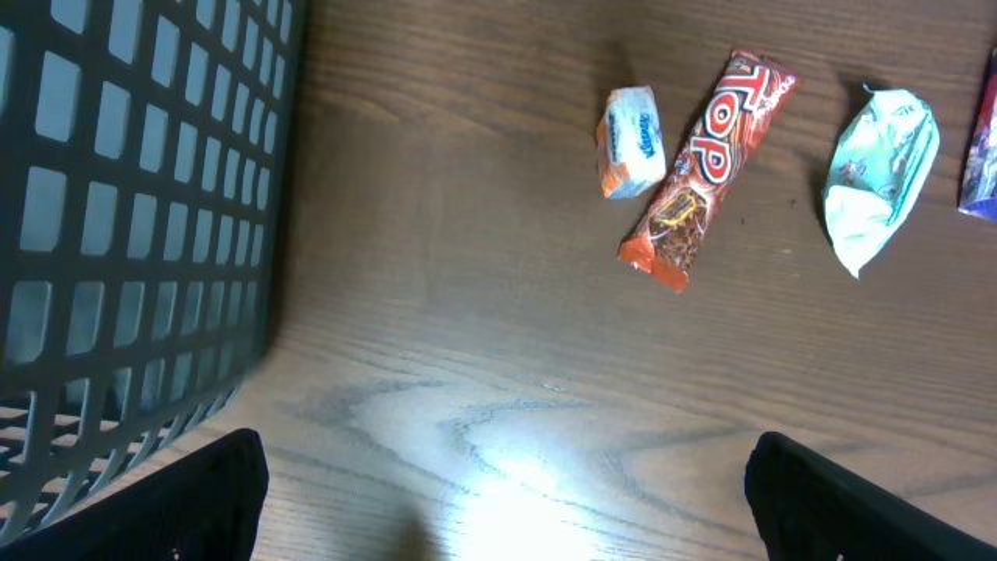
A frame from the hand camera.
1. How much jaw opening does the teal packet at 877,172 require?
The width of the teal packet at 877,172 is 5.8 centimeters.
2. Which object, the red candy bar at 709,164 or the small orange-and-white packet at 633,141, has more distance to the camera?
Out of the red candy bar at 709,164 and the small orange-and-white packet at 633,141, the one further from the camera is the red candy bar.
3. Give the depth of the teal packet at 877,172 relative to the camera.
Looking through the camera, the teal packet at 877,172 is about 32.2 centimeters away.
